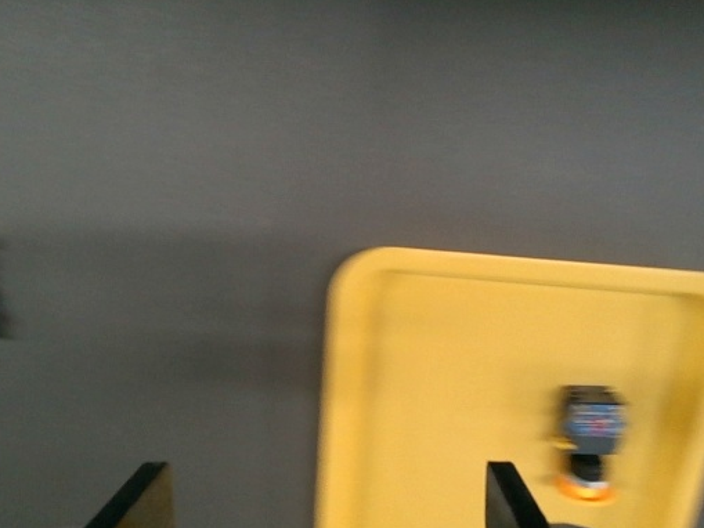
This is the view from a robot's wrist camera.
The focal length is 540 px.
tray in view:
True
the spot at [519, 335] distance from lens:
37.4 centimetres
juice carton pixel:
No juice carton in this image
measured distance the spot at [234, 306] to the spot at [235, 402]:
7.8 centimetres
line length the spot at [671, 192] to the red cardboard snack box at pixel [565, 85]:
No red cardboard snack box in this image
